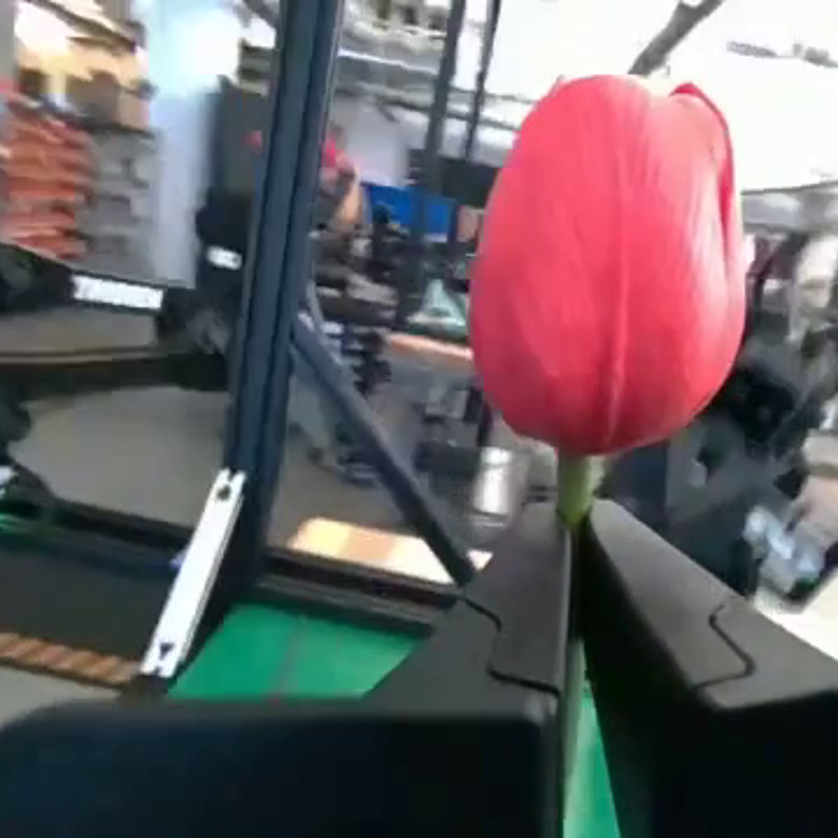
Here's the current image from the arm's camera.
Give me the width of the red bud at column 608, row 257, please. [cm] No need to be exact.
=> 3 cm.
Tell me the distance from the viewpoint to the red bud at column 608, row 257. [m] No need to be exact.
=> 0.09 m.
